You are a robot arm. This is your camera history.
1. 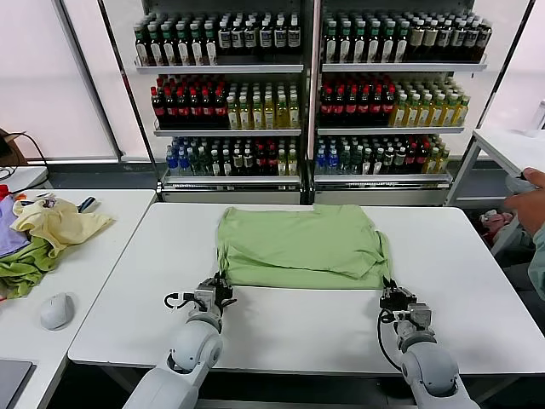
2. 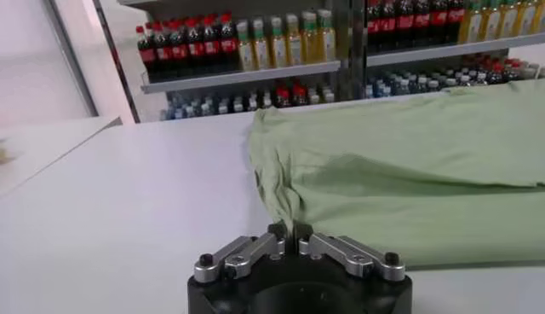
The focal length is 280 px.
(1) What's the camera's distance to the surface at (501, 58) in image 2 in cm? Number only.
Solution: 111
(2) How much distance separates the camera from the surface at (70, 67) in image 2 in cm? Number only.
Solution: 162
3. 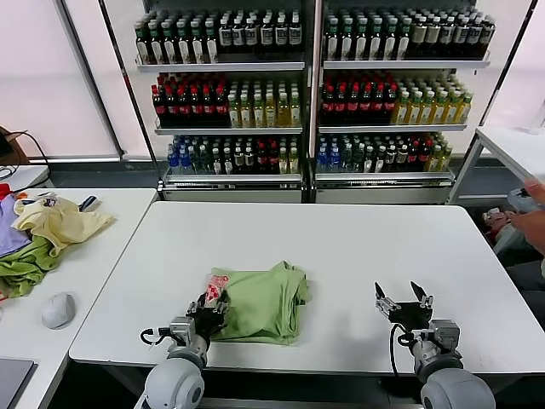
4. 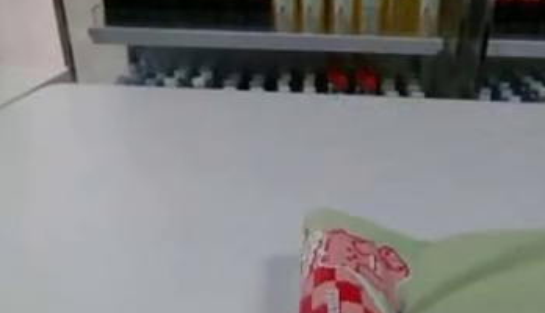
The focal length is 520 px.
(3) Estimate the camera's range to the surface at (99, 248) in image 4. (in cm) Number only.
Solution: 29
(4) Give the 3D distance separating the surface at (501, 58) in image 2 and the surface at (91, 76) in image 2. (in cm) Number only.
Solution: 211
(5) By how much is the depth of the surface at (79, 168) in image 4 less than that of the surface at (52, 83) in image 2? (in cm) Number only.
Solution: 119
